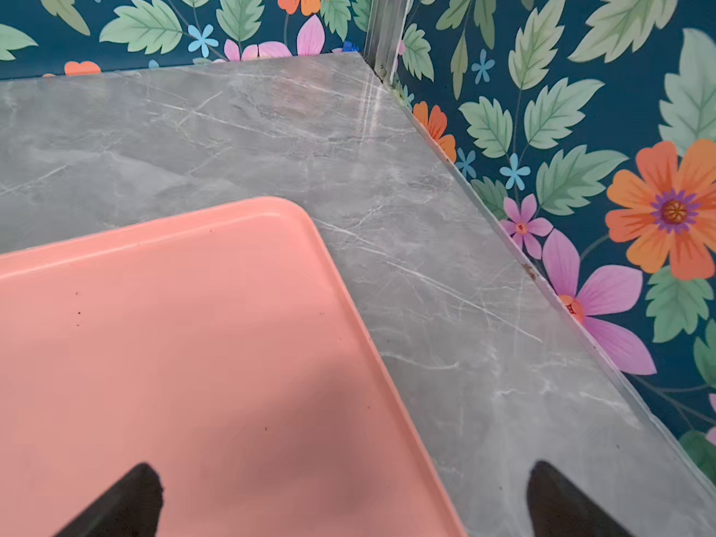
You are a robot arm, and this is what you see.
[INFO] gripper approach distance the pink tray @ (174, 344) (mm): 114
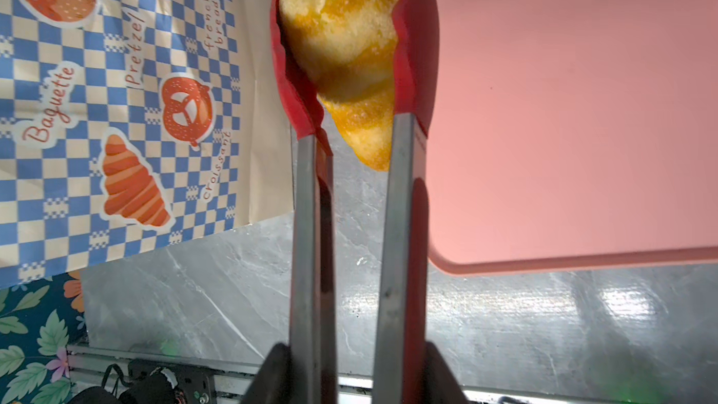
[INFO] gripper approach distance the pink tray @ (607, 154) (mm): 196
